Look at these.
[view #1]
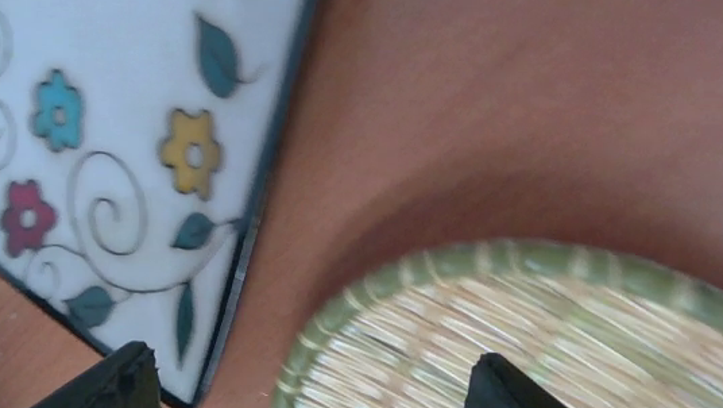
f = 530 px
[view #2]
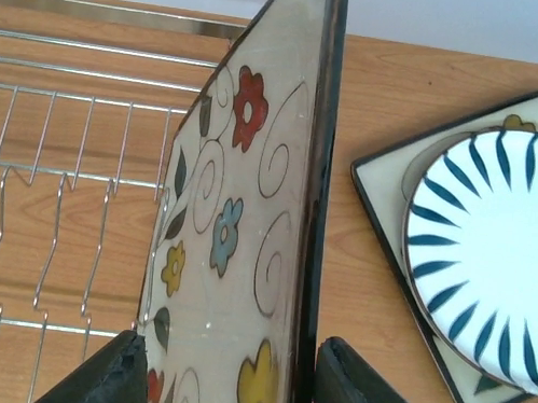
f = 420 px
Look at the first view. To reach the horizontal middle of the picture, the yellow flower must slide right.
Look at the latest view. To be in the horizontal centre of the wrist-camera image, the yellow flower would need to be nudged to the right.
